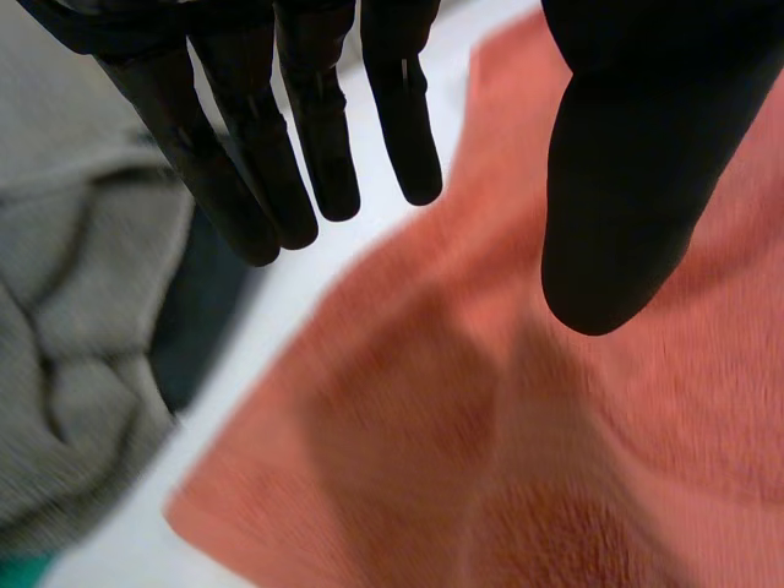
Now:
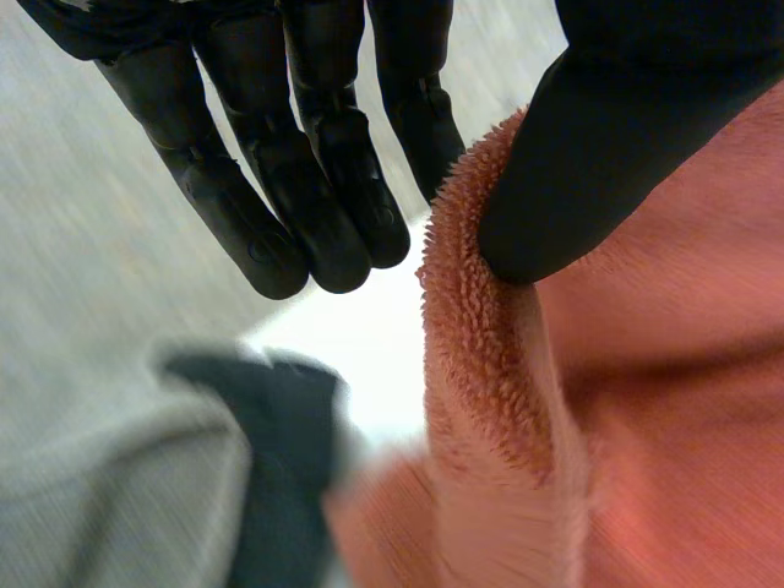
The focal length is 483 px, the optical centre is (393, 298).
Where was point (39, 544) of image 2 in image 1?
[40, 231]
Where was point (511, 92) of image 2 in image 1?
out of view
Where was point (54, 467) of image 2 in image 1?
[44, 183]
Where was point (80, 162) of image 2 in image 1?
out of view
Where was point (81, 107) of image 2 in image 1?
out of view
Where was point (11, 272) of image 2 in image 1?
out of view
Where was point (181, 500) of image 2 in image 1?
[143, 223]
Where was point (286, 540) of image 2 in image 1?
[223, 259]
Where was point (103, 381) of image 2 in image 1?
hidden
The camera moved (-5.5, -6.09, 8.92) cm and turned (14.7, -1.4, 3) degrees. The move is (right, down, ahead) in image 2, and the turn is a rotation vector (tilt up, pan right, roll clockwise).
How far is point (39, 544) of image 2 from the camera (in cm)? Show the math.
Match in image 1: (40, 231)
Lens distortion: small
With the camera's turn undone = (40, 231) rotated by (-14.7, 1.4, -3) degrees = (57, 374)
Disparity in y = 374 - 544 = -170 px
Pixels from centre = 374 - 298 = 76 px
Depth = (focal length * move down - pixels from centre * move ahead) / disparity = (483 * (-6.09) - 76 * 8.92) / (-170) = (-2941.47 - 677.92) / (-170) = -3619.39 / (-170) = 21.3 cm
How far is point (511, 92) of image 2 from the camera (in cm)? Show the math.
Match in image 1: out of view, so can't triangulate
Estimated depth ≈ 66.5 cm
